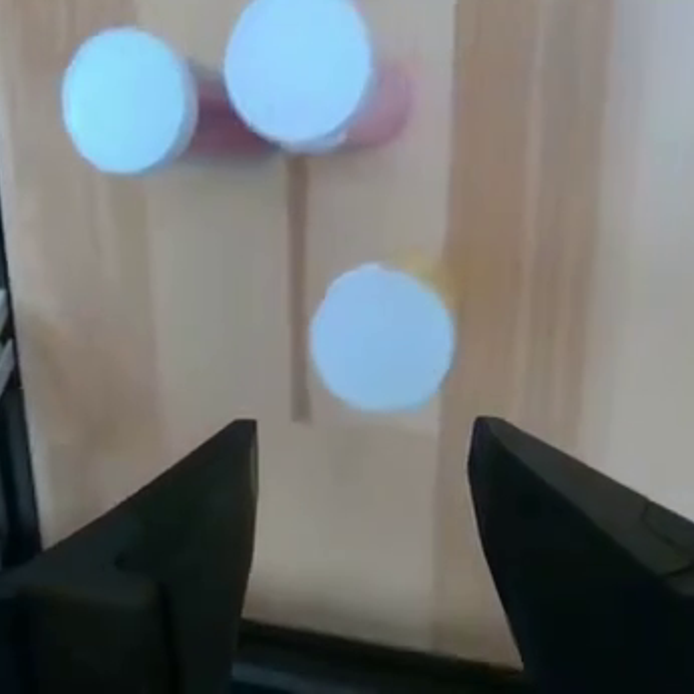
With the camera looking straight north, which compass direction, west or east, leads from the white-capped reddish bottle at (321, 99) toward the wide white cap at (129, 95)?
West.
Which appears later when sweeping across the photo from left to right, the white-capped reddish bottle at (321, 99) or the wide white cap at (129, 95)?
The white-capped reddish bottle.
